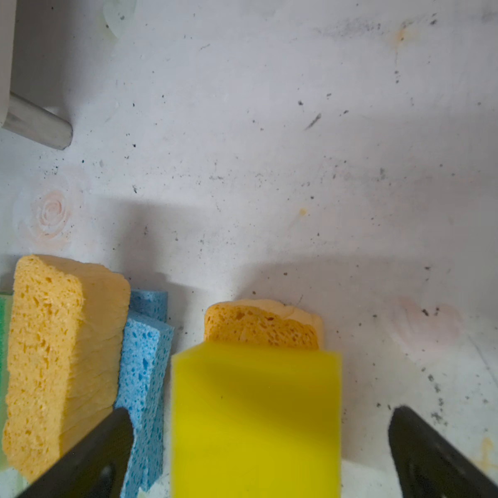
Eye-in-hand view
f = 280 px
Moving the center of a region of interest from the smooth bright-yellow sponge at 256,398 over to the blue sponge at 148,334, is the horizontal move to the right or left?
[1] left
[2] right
[1] left
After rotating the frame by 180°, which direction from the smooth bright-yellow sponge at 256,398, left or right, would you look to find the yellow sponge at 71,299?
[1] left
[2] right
[2] right
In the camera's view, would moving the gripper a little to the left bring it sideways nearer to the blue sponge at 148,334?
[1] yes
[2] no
[1] yes
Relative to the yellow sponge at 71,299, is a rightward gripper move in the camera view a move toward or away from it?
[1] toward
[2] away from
[2] away from
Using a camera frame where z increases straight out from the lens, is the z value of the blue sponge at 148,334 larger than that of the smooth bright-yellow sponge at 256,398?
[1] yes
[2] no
[1] yes
